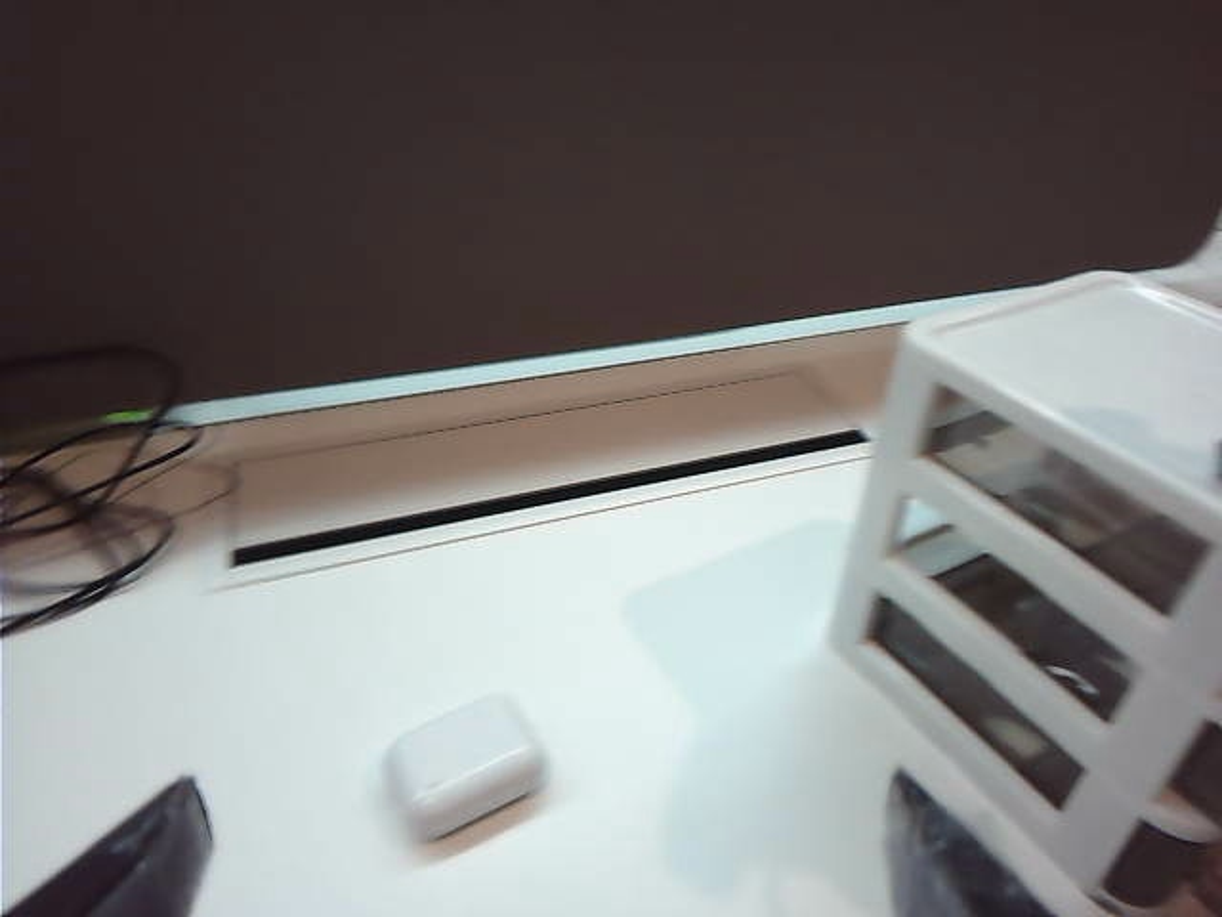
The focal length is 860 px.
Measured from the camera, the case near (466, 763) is 321mm away.
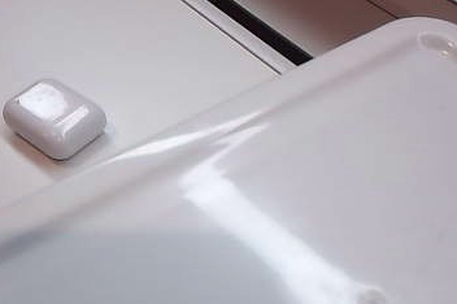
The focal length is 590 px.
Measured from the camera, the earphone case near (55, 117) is 347mm away.
